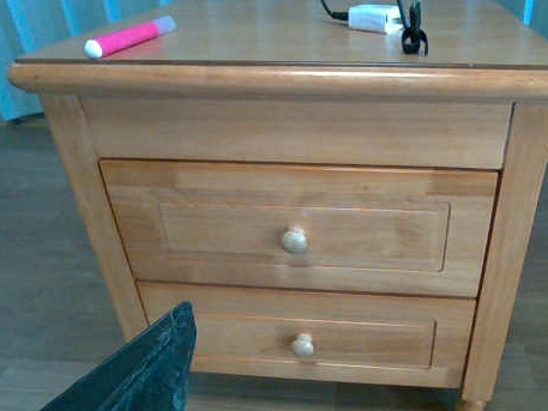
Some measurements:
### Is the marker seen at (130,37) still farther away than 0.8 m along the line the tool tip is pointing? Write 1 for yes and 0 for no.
0

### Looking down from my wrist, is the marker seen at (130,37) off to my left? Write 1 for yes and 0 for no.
1

